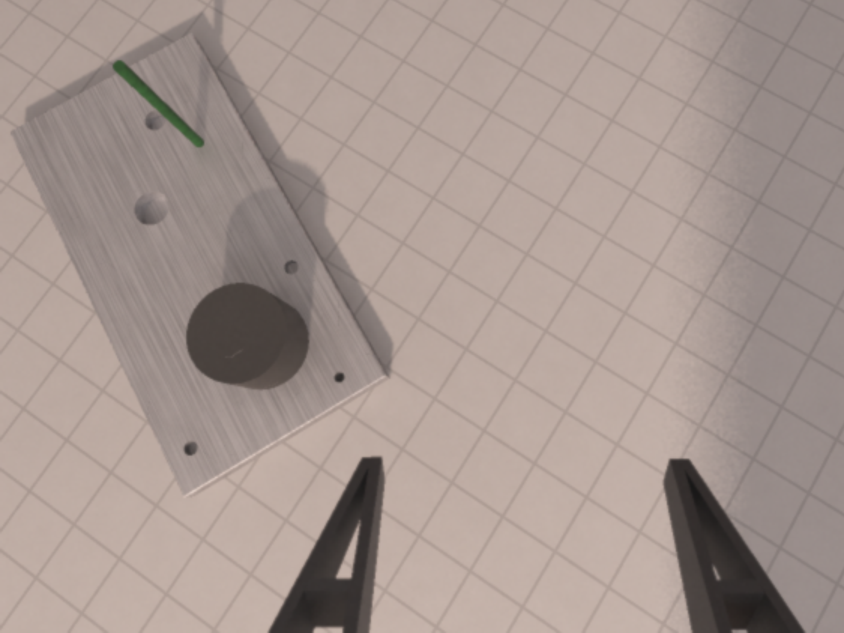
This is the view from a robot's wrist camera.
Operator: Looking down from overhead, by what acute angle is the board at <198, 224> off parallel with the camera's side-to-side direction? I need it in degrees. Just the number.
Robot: 60
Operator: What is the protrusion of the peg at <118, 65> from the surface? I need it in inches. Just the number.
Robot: 2.5
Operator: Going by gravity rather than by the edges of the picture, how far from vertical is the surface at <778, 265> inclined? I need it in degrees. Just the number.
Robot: 90
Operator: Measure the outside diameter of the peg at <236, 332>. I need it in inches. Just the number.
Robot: 1.4
